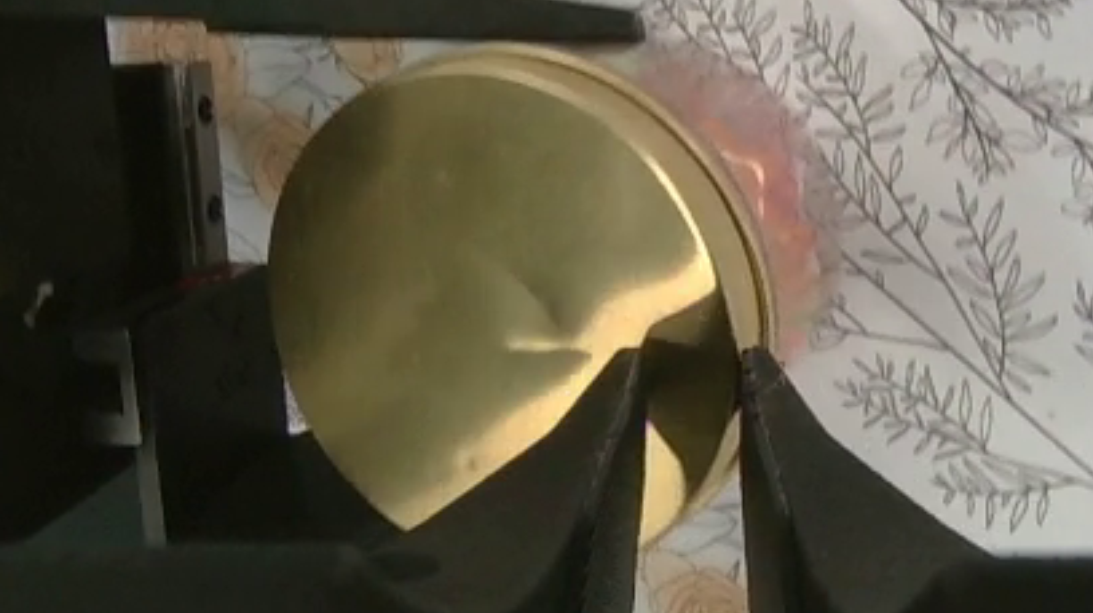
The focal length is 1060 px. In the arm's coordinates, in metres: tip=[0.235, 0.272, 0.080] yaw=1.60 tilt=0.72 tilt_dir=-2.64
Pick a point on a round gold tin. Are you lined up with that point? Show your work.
Round gold tin: pixel (499, 218)
Going straight down, the gripper lands at: (690, 371)
Error right in the image ~ -0.027 m
Error up in the image ~ 0.021 m
Image right, in the arm's axes = (cos(yaw), sin(yaw)) = (cos(1.60), sin(1.60)) = (-0.029, 1.000)
Image up, in the arm's axes = (-sin(yaw), cos(yaw)) = (-1.000, -0.029)
Move = error right * image right + error up * image up = -0.027 * (-0.029, 1.000) + 0.021 * (-1.000, -0.029) = (-0.020, -0.028) m
Goal = tip + move = (0.235, 0.272) + (-0.020, -0.028) = (0.215, 0.244) m
Length of the move = sqrt((-0.020)**2 + (-0.028)**2) = 0.034 m
Lined up (within 0.02 m)? 0.034 >= 0.02, so no
